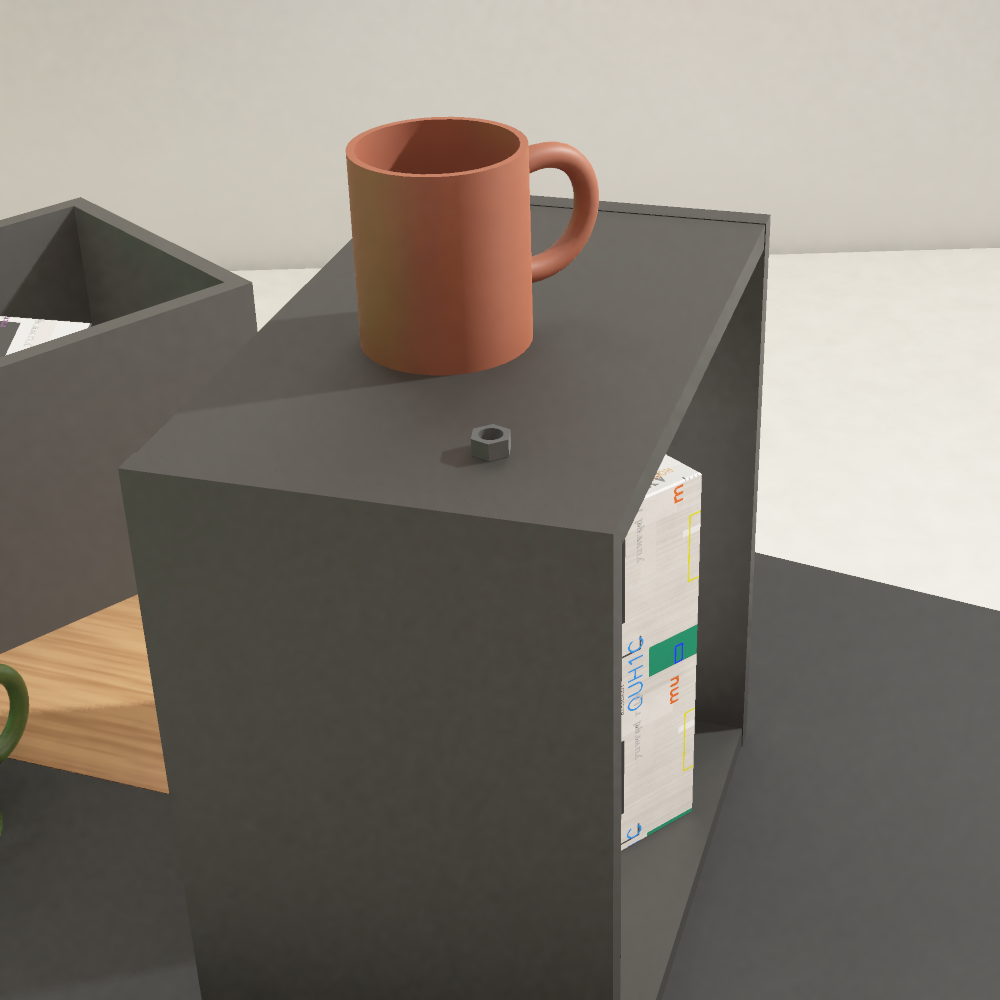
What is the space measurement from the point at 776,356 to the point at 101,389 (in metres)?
2.58

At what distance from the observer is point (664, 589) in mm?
786

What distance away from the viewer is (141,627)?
103.8 centimetres

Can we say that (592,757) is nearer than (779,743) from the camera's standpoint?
Yes

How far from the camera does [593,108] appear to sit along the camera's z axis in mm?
3734

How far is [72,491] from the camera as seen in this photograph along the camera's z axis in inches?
39.81

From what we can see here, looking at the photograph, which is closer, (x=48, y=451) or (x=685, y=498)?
(x=685, y=498)

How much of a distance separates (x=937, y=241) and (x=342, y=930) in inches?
135.08

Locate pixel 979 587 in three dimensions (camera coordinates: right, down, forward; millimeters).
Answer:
(732, 134, 2734)

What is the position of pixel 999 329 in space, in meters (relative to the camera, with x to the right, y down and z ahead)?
(0.985, -0.336, 3.532)

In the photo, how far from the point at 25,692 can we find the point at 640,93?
3.01 meters

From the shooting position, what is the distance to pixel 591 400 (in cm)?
64.1

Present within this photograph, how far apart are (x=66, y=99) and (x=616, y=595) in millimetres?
3394

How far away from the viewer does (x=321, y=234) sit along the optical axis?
12.703 ft

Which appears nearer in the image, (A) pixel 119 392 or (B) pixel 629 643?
(B) pixel 629 643

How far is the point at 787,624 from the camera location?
1021 millimetres

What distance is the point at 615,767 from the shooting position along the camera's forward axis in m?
0.61
